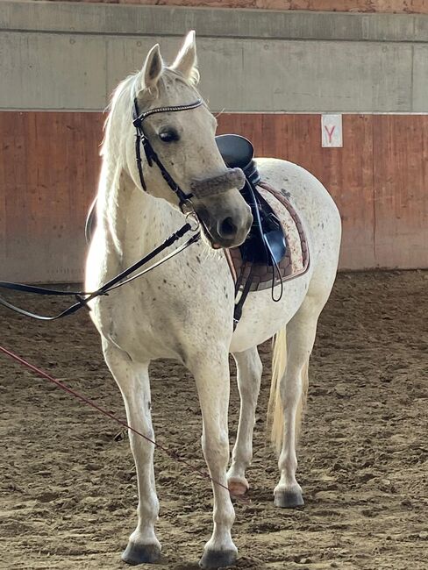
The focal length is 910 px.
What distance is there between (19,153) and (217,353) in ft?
23.7

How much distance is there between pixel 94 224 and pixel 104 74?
7246 millimetres

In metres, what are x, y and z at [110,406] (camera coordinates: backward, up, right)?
(-6.12, -0.82, -0.70)

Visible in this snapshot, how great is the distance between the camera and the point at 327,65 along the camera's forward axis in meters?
11.5

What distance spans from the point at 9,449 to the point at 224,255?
2.23 meters

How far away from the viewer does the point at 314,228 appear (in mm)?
4660

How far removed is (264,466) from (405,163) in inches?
290

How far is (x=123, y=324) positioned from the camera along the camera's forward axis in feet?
11.5

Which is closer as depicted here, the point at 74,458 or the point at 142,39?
the point at 74,458

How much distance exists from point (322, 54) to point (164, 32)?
2031 millimetres

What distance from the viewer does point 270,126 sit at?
434 inches

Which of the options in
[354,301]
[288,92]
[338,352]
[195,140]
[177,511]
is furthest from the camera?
[288,92]

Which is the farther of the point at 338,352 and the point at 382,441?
the point at 338,352

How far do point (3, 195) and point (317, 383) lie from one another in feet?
16.3

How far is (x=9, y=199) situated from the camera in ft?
33.2

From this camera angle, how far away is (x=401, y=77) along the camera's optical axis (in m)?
11.8

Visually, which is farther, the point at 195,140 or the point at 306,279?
the point at 306,279

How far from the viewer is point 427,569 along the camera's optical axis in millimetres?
3338

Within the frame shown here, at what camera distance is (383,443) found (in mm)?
5082

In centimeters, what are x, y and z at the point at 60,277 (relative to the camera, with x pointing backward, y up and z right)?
(-1023, 8, -173)

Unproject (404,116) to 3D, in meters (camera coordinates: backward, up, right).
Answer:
(-11.43, 2.12, 2.39)

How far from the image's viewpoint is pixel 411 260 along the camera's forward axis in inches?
445

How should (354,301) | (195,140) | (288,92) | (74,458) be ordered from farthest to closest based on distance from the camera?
(288,92) > (354,301) > (74,458) > (195,140)
